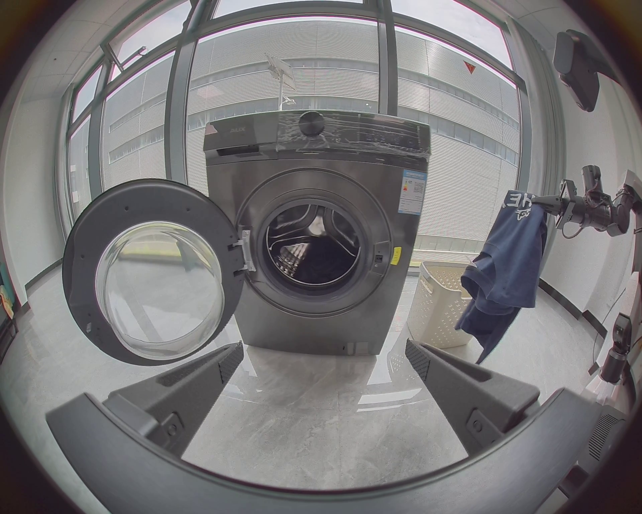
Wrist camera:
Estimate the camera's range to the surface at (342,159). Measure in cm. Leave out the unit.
36.7
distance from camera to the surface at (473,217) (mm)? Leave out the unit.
1162
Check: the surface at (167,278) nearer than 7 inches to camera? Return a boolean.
False
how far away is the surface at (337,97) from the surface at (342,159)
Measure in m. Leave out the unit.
0.922
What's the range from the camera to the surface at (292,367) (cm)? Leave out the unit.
61.1
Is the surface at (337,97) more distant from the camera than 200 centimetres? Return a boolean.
False
